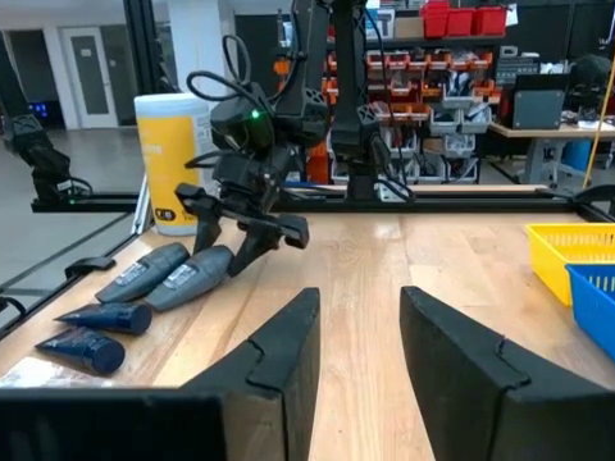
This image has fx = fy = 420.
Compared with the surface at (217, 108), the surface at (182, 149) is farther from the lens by 9 cm.
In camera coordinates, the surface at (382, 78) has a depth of 220 cm.
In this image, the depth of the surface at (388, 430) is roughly 29 cm.
